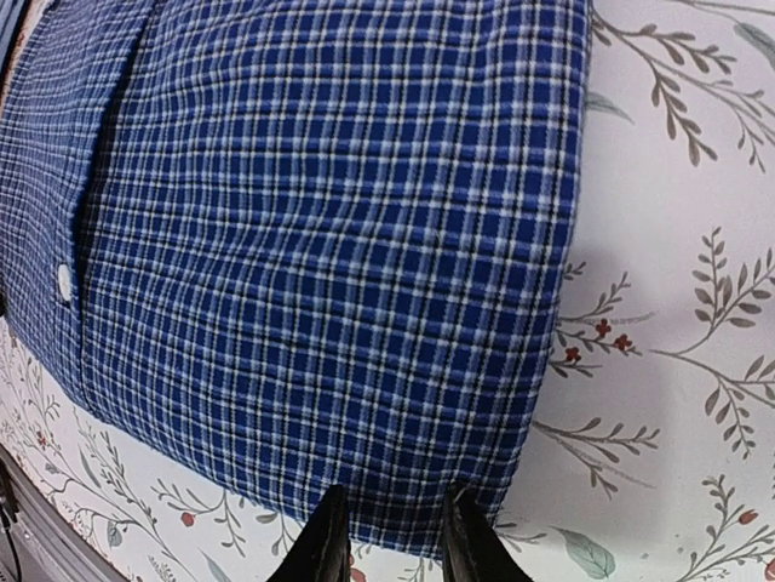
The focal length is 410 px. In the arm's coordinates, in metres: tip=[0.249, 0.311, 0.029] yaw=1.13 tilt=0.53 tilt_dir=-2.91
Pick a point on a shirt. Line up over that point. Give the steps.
Shirt: pixel (286, 217)
Spot straight below the gripper: (395, 500)
Error right in the image ≈ -0.025 m
Error up in the image ≈ 0.070 m
Image right, in the arm's axes = (cos(yaw), sin(yaw)) = (cos(1.13), sin(1.13)) = (0.427, 0.904)
Image up, in the arm's axes = (-sin(yaw), cos(yaw)) = (-0.904, 0.427)
Move = error right · image right + error up · image up = -0.025 · (0.427, 0.904) + 0.070 · (-0.904, 0.427) = (-0.074, 0.007) m
New position = tip + move = (0.249, 0.311) + (-0.074, 0.007) = (0.175, 0.318) m
Distance to move = √((-0.074)² + 0.007²) = 0.074 m
Lined up before moving (within 0.02 m)? 0.074 ≥ 0.02, so no
